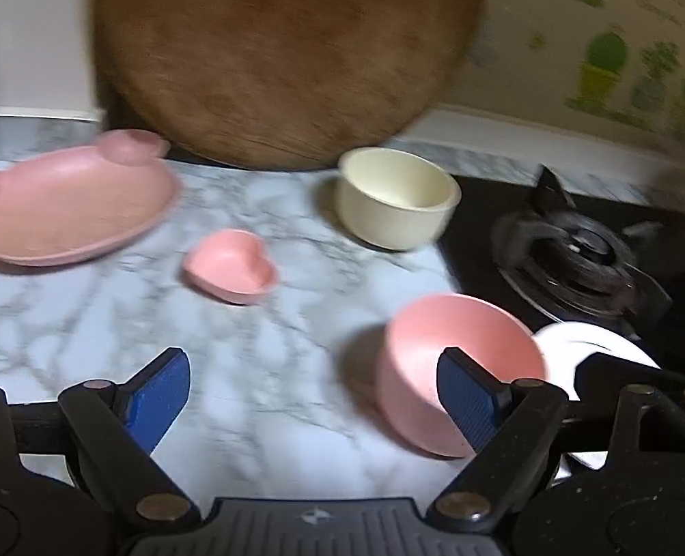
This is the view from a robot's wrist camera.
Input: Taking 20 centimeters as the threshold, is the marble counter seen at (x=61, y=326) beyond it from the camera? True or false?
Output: True
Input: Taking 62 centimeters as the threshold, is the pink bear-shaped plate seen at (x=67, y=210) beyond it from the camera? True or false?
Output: False
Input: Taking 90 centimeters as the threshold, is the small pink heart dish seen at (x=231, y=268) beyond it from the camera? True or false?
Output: False
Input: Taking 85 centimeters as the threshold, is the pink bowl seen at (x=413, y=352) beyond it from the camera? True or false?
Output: False
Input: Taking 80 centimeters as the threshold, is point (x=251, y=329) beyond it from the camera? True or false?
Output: False
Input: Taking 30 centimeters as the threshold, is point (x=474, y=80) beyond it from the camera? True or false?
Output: True
